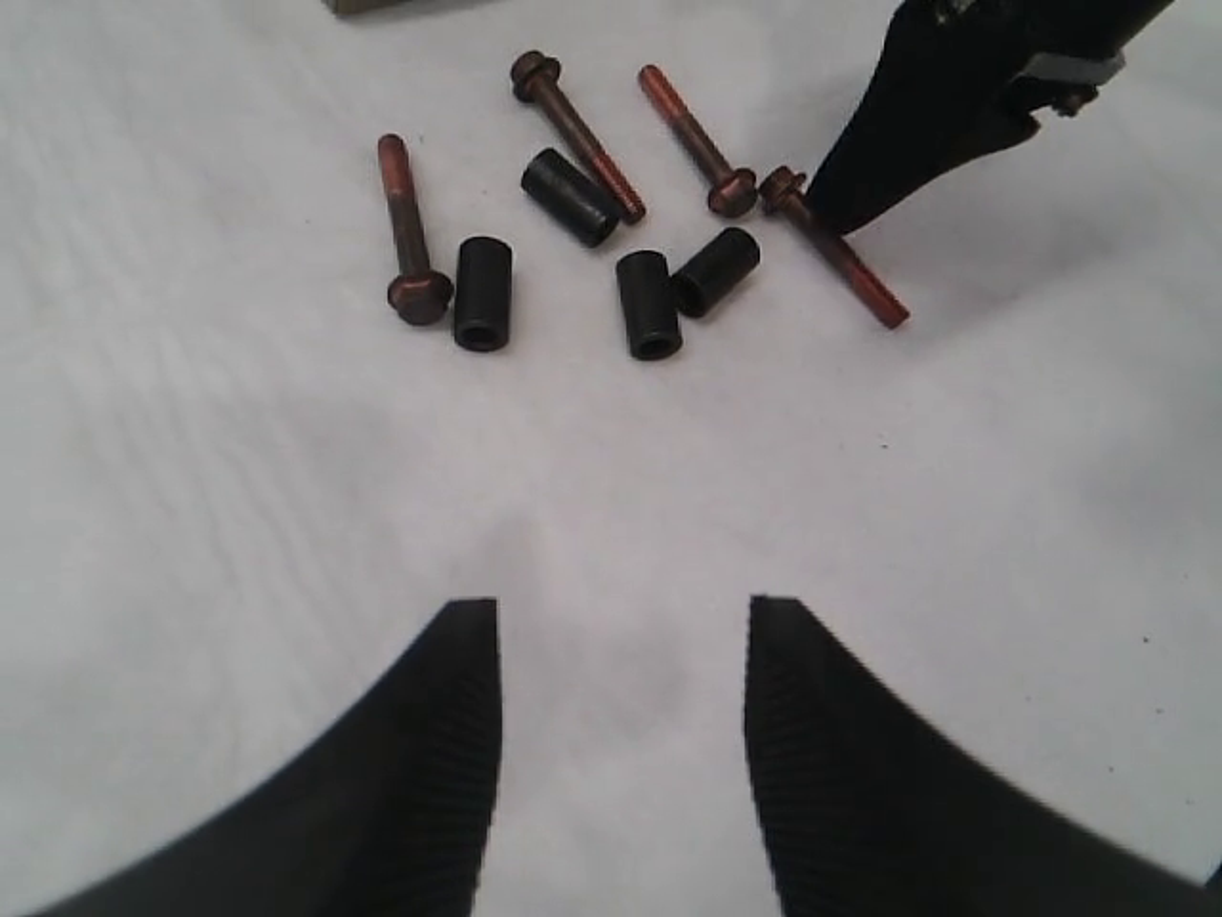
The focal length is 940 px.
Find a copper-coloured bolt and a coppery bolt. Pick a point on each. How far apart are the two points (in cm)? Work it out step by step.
Copper-coloured bolt: at (783, 186), depth ≈ 34.5 cm
Coppery bolt: at (422, 291), depth ≈ 28.0 cm
Gap in the image plane ≈ 12.8 cm
Depth gap = 34.5 - 28.0 = 6.5 cm
Total distance = sqrt(gap in the image plane^2 + depth gap^2) = sqrt(12.8^2 + 6.5^2) = 14.4 cm
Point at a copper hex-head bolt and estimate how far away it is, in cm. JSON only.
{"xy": [732, 199], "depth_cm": 33.9}
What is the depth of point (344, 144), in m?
0.317
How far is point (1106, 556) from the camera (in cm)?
32.3
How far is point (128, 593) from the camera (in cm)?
23.4
